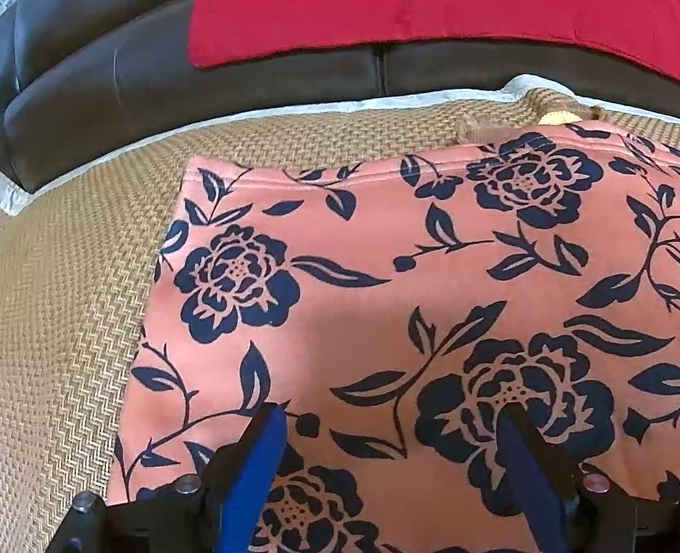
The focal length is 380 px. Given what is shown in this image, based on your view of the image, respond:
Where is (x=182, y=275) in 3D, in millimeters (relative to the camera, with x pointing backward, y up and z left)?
(-193, 1, 85)

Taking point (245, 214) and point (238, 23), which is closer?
point (245, 214)

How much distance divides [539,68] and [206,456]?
0.442 meters

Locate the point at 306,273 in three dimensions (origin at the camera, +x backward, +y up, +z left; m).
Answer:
(-0.179, 0.002, 0.016)

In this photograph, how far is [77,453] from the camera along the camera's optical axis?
148 millimetres

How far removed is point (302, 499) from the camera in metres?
0.121

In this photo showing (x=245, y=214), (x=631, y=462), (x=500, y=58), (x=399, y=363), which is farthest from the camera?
(x=500, y=58)

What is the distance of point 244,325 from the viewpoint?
0.552ft

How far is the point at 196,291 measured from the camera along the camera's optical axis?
18.4 centimetres

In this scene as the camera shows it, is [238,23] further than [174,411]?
Yes

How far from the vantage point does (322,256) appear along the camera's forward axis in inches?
7.27

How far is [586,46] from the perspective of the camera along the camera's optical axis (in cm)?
28.6

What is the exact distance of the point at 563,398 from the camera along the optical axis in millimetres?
114

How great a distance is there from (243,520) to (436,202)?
0.166 m

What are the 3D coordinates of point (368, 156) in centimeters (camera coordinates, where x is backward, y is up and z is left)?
(-26.1, 8.5, -1.9)

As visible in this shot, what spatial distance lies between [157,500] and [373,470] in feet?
0.261

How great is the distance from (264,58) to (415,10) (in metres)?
0.177

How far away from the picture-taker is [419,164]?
0.211m

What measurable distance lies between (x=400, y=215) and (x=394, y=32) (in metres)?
0.271

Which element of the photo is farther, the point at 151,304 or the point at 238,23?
the point at 238,23

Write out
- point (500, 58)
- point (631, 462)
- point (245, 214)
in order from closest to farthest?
1. point (631, 462)
2. point (245, 214)
3. point (500, 58)

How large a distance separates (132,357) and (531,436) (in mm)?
183

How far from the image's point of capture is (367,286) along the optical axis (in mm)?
169
